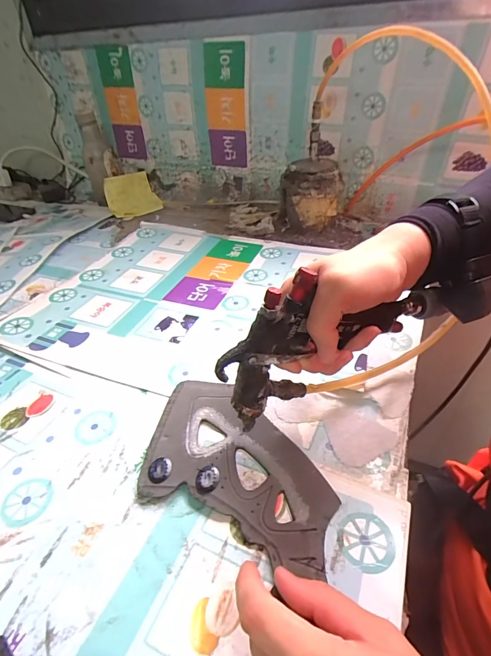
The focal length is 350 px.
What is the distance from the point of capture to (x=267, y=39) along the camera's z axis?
2.017ft

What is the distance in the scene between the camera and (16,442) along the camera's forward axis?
0.342m

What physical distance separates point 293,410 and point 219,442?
0.261 ft

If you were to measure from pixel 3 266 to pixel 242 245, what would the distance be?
0.428 meters

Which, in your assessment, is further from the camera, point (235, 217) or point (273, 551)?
point (235, 217)

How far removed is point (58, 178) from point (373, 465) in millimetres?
1048

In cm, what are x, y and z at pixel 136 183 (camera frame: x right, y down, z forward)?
(-25.9, -34.5, 84.0)

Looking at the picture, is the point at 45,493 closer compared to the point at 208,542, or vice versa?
the point at 208,542

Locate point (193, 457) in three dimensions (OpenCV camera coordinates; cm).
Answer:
(-4.6, 11.5, 31.3)

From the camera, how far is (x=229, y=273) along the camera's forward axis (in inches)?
23.14

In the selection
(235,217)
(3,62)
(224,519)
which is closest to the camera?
(224,519)

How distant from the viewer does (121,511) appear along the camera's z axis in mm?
285

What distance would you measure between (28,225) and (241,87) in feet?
1.758

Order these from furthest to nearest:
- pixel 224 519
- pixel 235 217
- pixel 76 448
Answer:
pixel 235 217
pixel 76 448
pixel 224 519

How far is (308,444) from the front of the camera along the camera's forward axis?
32.5 cm

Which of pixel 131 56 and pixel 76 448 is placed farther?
pixel 131 56

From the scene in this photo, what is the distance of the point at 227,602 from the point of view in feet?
0.768

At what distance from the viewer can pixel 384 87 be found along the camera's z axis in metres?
0.605

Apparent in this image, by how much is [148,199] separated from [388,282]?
716mm

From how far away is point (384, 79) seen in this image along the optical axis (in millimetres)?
598

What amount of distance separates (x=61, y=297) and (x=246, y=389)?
391mm

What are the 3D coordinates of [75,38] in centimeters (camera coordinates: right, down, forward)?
(-35.1, -59.5, 72.5)

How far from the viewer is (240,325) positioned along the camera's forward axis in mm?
470
